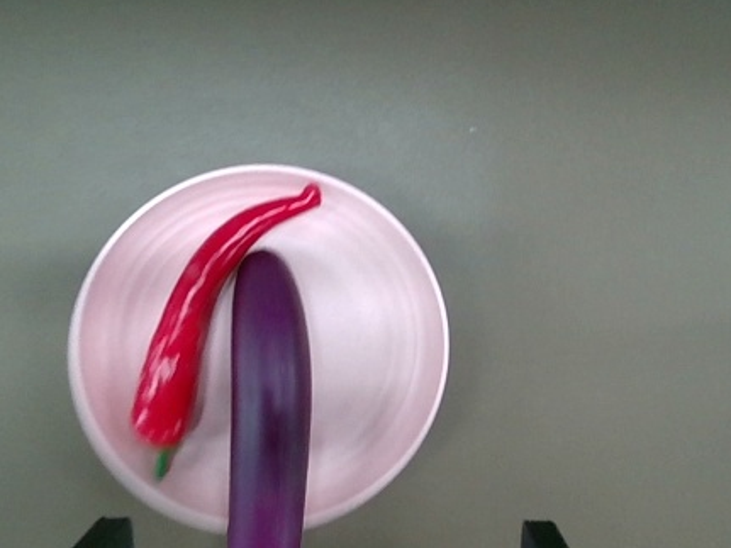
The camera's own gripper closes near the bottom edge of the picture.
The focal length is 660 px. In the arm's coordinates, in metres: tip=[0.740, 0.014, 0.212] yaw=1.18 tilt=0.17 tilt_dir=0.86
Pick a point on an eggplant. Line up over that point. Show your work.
Eggplant: at (270, 345)
Going straight down, the gripper lands at: (296, 365)
Gap right in the picture: about -0.012 m
Gap up in the picture: about 0.010 m
Picture right, in the arm's axes = (cos(yaw), sin(yaw)) = (cos(1.18), sin(1.18)) = (0.381, 0.925)
Picture up, in the arm's axes = (-sin(yaw), cos(yaw)) = (-0.925, 0.381)
Move = gap right * picture right + gap up * picture up = -0.012 * (0.381, 0.925) + 0.010 * (-0.925, 0.381) = (-0.014, -0.007) m
New position = tip + move = (0.740, 0.014) + (-0.014, -0.007) = (0.726, 0.007) m
Length of the move = sqrt((-0.014)^2 + (-0.007)^2) = 0.016 m
Lined up already (within 0.02 m)? 0.016 < 0.02, so yes
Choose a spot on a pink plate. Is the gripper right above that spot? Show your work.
Pink plate: at (368, 285)
Going straight down, the gripper lands at: (296, 365)
Gap right in the picture: about 0.044 m
Gap up in the picture: about 0.031 m
Picture right, in the arm's axes = (cos(yaw), sin(yaw)) = (cos(1.18), sin(1.18)) = (0.381, 0.925)
Picture up, in the arm's axes = (-sin(yaw), cos(yaw)) = (-0.925, 0.381)
Move = gap right * picture right + gap up * picture up = 0.044 * (0.381, 0.925) + 0.031 * (-0.925, 0.381) = (-0.012, 0.053) m
New position = tip + move = (0.740, 0.014) + (-0.012, 0.053) = (0.728, 0.067) m
Length of the move = sqrt((-0.012)^2 + 0.053^2) = 0.054 m
Lined up (within 0.02 m)? 0.054 >= 0.02, so no
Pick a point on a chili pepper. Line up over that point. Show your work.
Chili pepper: at (168, 384)
Going straight down, the gripper lands at: (296, 365)
Gap right in the picture: about -0.066 m
Gap up in the picture: about -0.013 m
Picture right, in the arm's axes = (cos(yaw), sin(yaw)) = (cos(1.18), sin(1.18)) = (0.381, 0.925)
Picture up, in the arm's axes = (-sin(yaw), cos(yaw)) = (-0.925, 0.381)
Move = gap right * picture right + gap up * picture up = -0.066 * (0.381, 0.925) + (-0.013) * (-0.925, 0.381) = (-0.013, -0.066) m
New position = tip + move = (0.740, 0.014) + (-0.013, -0.066) = (0.727, -0.052) m
Length of the move = sqrt((-0.013)^2 + (-0.066)^2) = 0.067 m
Lined up already (within 0.02 m)? 0.067 >= 0.02, so no
